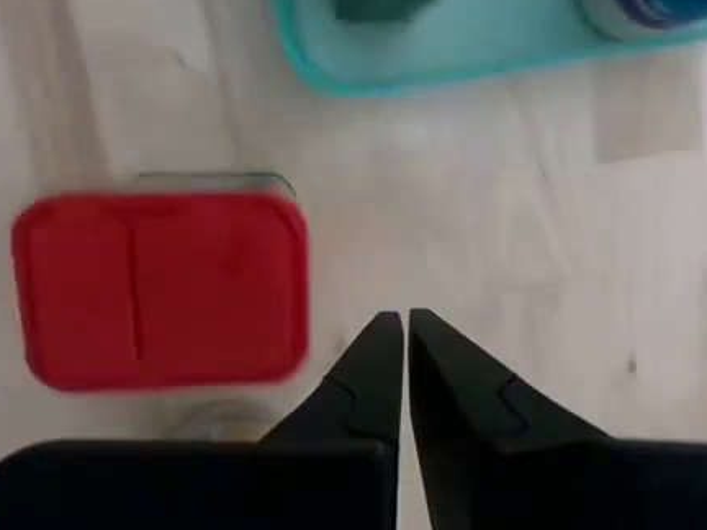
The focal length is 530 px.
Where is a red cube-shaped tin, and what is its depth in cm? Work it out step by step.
Pixel: (161, 267)
Opposite edges: (19, 290), (306, 274)
Size in the image = √((306 − 19)² + (290 − 274)²) = 287 px
Actual size ≈ 6.2 cm
Distance from the camera = focal length × actual size / size in the image = 530 × 6.2 / 287 = 11.4 cm
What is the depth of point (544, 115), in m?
0.207
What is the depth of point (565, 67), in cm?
20.5
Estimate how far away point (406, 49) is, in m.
0.195
